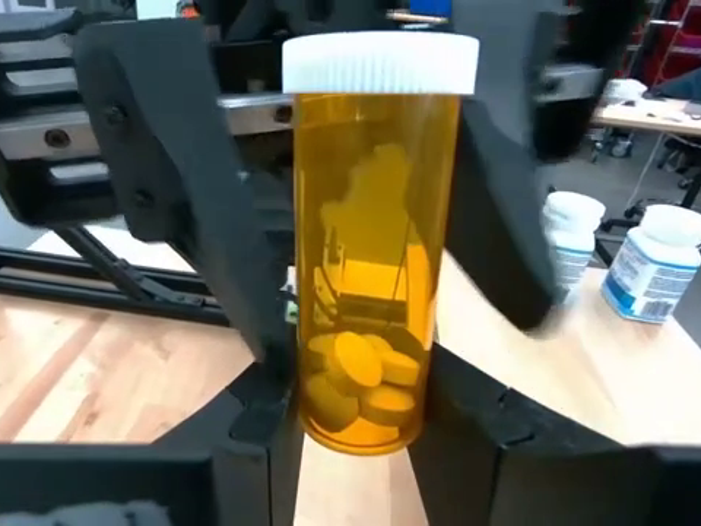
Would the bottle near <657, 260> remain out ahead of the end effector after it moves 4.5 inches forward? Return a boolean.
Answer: True
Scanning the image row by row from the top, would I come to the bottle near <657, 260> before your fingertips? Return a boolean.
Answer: True
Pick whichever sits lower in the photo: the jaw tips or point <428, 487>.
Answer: Point <428, 487>
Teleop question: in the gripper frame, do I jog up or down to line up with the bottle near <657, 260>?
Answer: down
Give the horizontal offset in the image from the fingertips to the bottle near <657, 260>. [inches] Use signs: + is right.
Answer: 9.9
